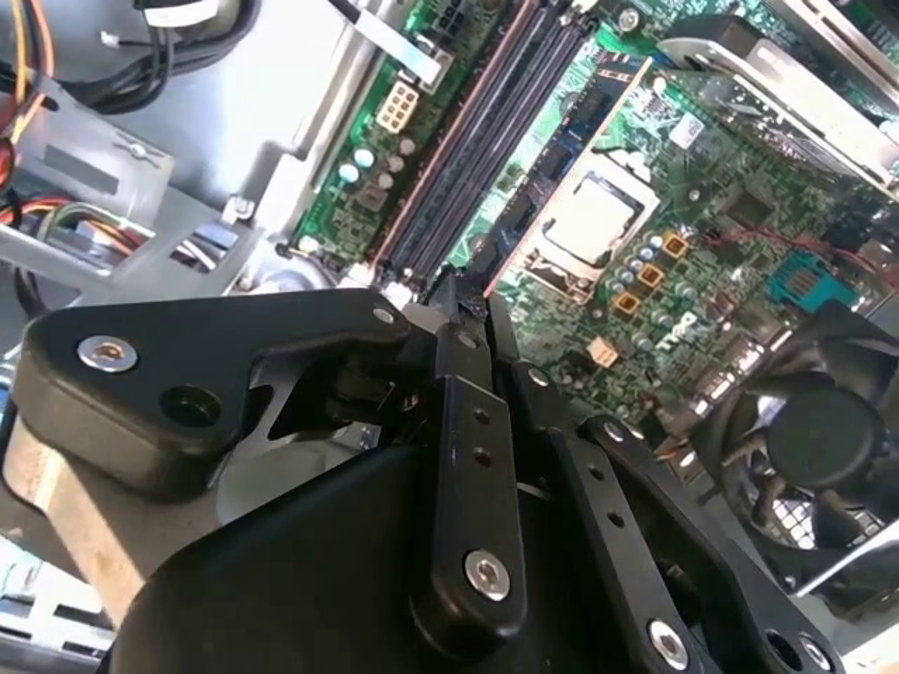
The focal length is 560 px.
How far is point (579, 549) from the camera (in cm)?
7.8
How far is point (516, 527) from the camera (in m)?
0.07
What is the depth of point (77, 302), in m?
0.17
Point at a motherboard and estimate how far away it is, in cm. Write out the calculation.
Location: (622, 162)
Edge pixels: (302, 218), (889, 218)
Size in the image = 889 - 302 = 587 px
Physical size ≈ 27.7 cm
Distance from the camera = focal length × physical size / size in the image = 560 × 27.7 / 587 = 26.4 cm
